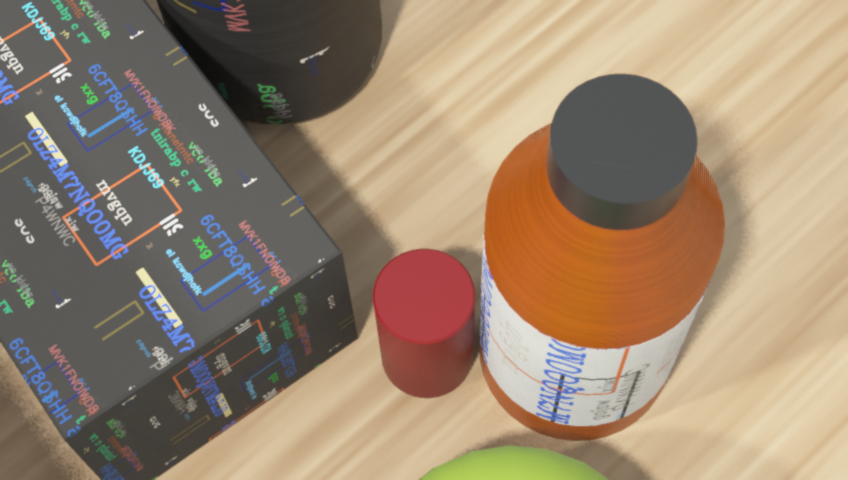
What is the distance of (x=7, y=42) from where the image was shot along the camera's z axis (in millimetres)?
373

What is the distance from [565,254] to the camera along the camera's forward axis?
0.301m

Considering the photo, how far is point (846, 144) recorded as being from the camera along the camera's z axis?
1.404ft

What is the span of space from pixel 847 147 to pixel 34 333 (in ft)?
0.806

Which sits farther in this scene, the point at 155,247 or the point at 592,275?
the point at 155,247

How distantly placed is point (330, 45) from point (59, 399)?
0.130 meters

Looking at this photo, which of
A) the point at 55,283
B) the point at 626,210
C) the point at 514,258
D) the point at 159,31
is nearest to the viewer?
the point at 626,210

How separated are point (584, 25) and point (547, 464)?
170 mm

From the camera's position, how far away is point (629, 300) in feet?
1.002

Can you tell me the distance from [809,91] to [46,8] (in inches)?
9.05

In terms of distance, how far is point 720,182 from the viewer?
42.3cm

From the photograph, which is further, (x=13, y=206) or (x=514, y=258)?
(x=13, y=206)

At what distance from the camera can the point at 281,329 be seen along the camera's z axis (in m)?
0.362

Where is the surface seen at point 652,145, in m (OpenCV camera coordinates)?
(0.046, -0.019, 0.284)

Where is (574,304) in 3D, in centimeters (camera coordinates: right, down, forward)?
(3.3, 1.4, 30.7)

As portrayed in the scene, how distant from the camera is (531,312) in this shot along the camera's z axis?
1.041ft

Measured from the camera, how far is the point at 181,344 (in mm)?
337
